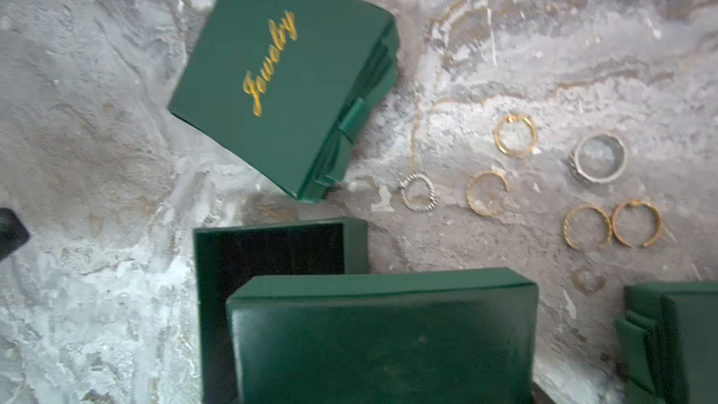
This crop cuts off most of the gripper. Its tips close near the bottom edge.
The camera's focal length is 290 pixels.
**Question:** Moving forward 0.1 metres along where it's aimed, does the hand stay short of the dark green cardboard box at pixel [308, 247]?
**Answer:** Nope.

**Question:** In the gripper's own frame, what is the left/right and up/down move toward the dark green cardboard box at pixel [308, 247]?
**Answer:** Move 0.04 metres to the left and 0.02 metres up.

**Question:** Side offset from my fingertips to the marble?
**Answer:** Close to 0.13 metres to the right.

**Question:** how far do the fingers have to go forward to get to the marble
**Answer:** The marble is 0.09 metres ahead.

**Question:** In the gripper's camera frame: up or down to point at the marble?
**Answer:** In the picture, up.

